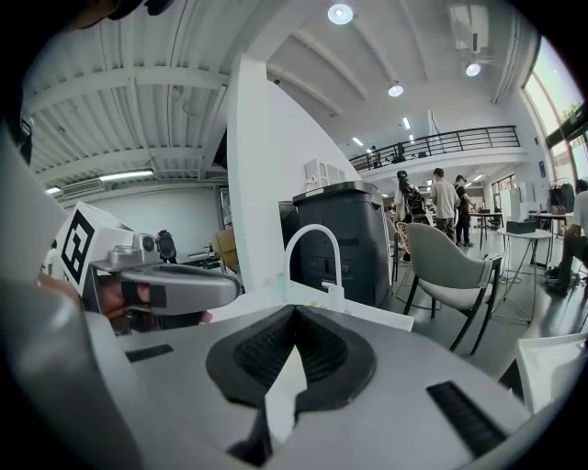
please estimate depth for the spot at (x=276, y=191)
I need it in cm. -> roughly 82.4 cm
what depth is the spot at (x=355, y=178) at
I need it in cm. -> roughly 330.4 cm
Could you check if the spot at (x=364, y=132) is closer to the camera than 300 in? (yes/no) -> yes
